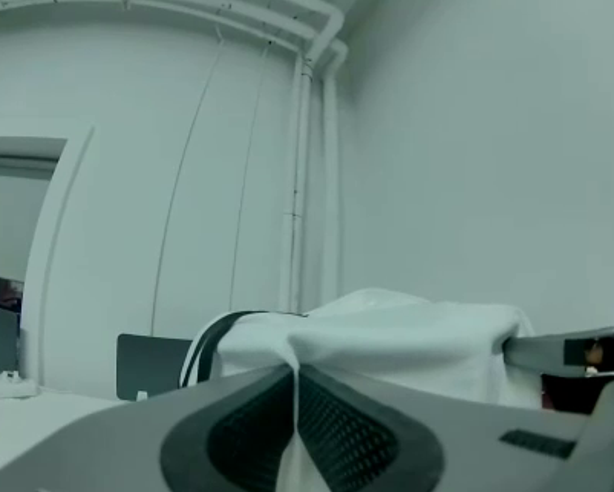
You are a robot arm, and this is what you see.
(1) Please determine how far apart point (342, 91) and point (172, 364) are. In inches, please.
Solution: 73.6
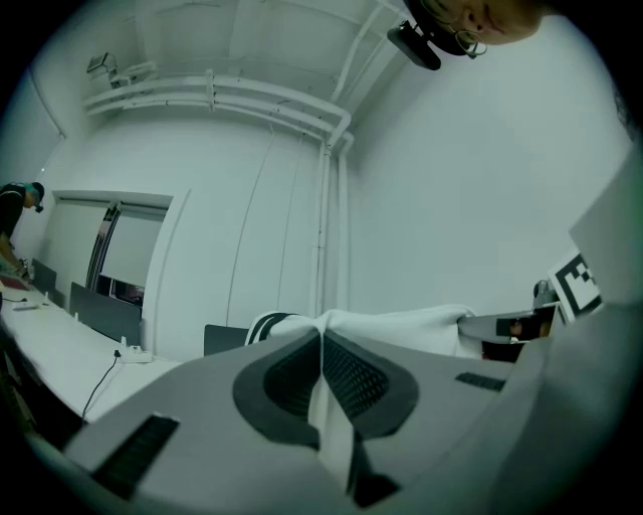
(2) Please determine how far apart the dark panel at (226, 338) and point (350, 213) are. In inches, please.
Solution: 51.1
